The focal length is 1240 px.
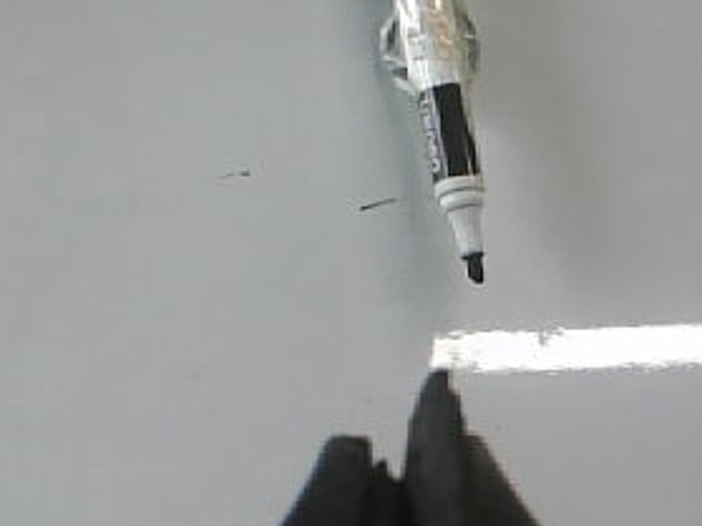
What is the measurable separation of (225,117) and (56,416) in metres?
0.10

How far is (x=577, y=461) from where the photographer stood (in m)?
0.36

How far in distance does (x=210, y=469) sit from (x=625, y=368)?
0.412ft

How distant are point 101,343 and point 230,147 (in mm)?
70

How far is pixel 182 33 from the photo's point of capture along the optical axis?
1.265ft

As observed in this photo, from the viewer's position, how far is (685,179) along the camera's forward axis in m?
0.38

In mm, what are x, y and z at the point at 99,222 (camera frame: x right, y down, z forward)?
(-75, -12, 376)

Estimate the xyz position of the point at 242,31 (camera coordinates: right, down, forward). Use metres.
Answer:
(-0.033, -0.072, 0.386)

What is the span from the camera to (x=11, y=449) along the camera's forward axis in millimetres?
365

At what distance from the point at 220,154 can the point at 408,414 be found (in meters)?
0.10

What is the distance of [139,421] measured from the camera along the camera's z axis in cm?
36.6

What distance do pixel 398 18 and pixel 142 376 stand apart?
13.0 centimetres

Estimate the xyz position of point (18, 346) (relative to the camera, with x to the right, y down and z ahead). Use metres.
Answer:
(-0.097, 0.024, 0.370)

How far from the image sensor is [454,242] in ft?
1.22

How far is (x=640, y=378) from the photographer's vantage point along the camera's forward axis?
1.199ft

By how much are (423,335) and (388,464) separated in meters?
0.26

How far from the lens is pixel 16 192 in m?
0.38

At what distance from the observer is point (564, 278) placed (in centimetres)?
37.1
